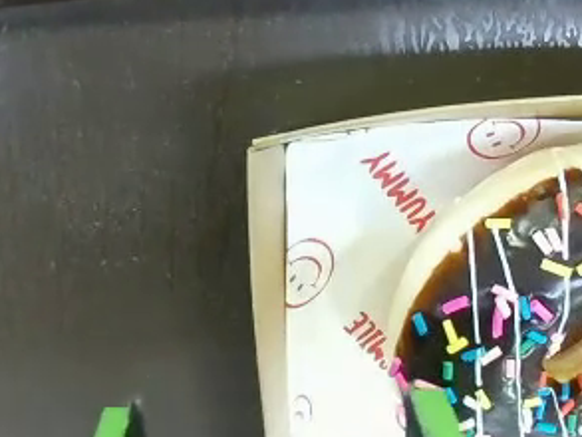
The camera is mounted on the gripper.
Please determine how far apart the spot at x=473, y=120 and the dark sprinkled donut near x=575, y=322 are. Report lengths in mm.
51mm.
Please determine how far apart the spot at x=376, y=108 and the spot at x=167, y=106 are. Report lengths in mm.
51mm.
Please determine how far apart the spot at x=507, y=374 and the spot at x=449, y=205 are. Report lengths in mm.
41mm.
Please determine how far apart the spot at x=308, y=322 and the spot at x=205, y=259 are. Report lengths in mm.
32mm.
Please tell me the depth of the dark sprinkled donut near x=575, y=322 as seen from the camera. Report lengths in mm.
153mm.
From the camera, how far is the spot at x=376, y=108? Report lengths in mm.
174mm.
Please report the distance between the lens and the spot at x=167, y=106. Report lengths in mm.
171mm.
Which is farther away in this picture, the spot at x=449, y=205 or the spot at x=205, y=259?
The spot at x=205, y=259.
